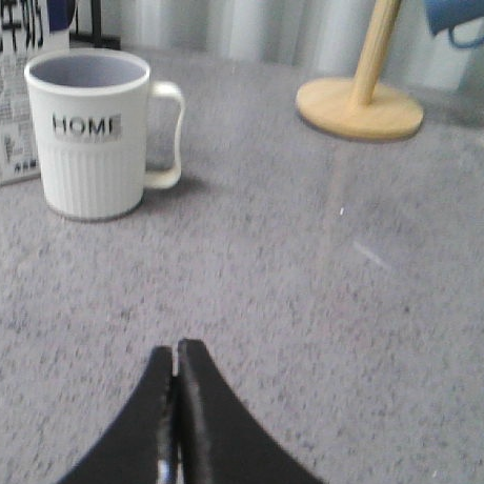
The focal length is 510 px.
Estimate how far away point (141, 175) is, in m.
0.367
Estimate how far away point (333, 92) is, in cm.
53.4
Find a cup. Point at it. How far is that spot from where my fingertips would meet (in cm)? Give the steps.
Where the fingertips would meet: at (179, 381), depth ≈ 11.7 cm
Cup: at (94, 138), depth ≈ 31.9 cm
Ahead = object depth - fingertip depth = 31.9 - 11.7 = 20.2 cm
Right of the fingertips ≈ -5.2 cm
Down from the fingertips ≈ -9.6 cm
Straight-line distance = √(ahead² + right² + down²) = √(20.2² + (-5.2)² + (-9.6)²) = 23.0 cm
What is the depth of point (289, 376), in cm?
25.8
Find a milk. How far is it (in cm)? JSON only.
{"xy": [5, 88], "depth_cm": 35.8}
